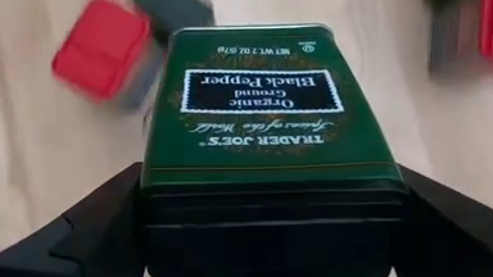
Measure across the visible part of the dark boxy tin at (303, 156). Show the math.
Physical size ≈ 5.2 cm
Endpoints: (146, 160), (391, 154)
Apparent size = √((391 − 146)² + (160 − 154)²) = 245 px
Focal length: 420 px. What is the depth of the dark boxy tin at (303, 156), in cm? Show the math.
Distance = focal length × physical size ÷ apparent size = 420 × 5.2 ÷ 245 = 8.9 cm
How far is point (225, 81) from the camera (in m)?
0.111
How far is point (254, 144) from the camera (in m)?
0.091
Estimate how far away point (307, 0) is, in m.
0.355
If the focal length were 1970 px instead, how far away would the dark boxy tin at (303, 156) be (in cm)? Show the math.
Distance = focal length × physical size ÷ apparent size = 1970 × 5.2 ÷ 245 = 41.8 cm
